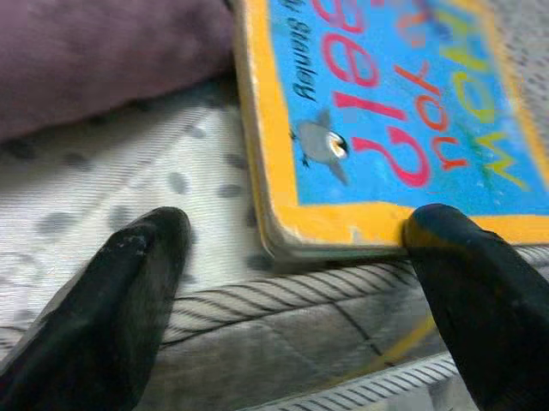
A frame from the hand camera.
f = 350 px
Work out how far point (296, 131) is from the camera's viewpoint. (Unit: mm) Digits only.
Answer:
105
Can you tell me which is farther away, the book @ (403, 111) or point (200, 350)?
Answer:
book @ (403, 111)
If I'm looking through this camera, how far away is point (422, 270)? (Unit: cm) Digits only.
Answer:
9.0
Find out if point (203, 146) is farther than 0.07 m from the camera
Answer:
yes
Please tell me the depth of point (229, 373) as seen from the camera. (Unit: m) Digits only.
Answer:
0.090
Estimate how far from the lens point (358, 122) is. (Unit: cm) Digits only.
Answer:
12.0
